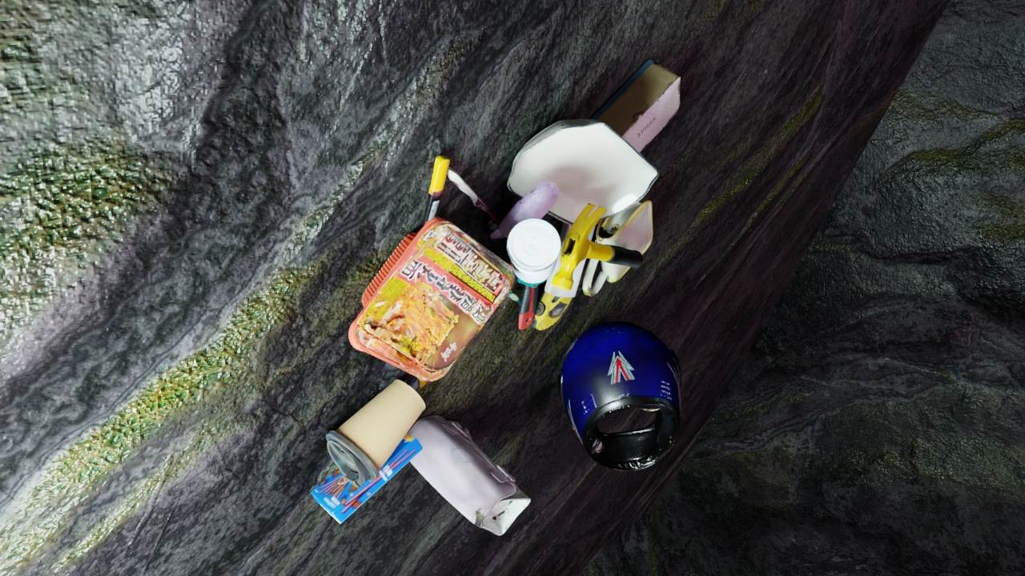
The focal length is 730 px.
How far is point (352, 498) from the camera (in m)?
1.066
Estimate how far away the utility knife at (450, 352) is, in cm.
109.9
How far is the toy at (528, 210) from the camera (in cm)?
101.0
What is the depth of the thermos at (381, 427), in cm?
103.5
